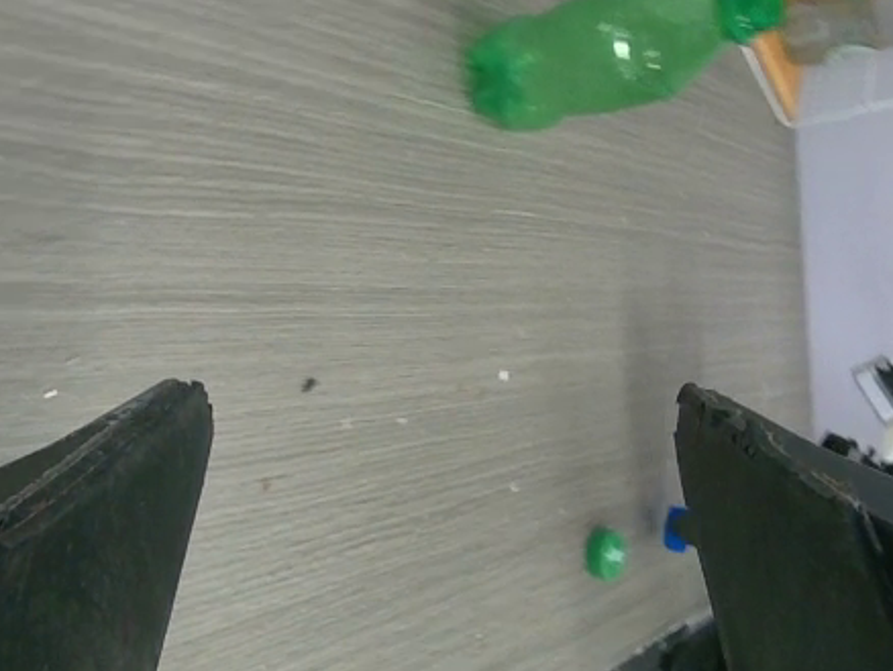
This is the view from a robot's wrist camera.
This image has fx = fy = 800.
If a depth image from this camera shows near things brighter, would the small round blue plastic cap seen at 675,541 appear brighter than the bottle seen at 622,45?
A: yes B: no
B
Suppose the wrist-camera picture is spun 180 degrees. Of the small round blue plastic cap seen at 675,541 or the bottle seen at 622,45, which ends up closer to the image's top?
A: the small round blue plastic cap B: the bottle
A
